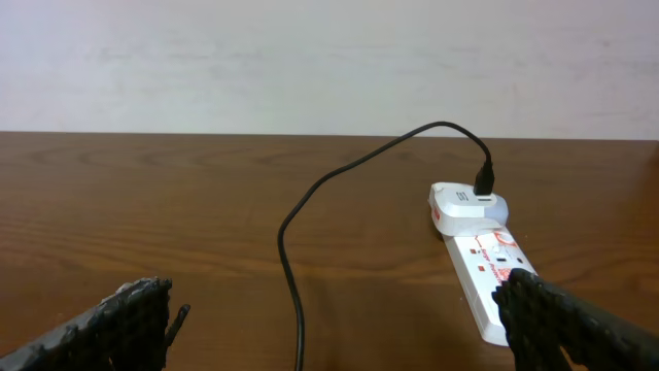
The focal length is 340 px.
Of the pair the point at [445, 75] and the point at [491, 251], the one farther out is the point at [445, 75].
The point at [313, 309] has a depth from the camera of 29.3 cm.
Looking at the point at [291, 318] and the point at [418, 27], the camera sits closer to the point at [291, 318].
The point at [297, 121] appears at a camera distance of 61.3 cm.
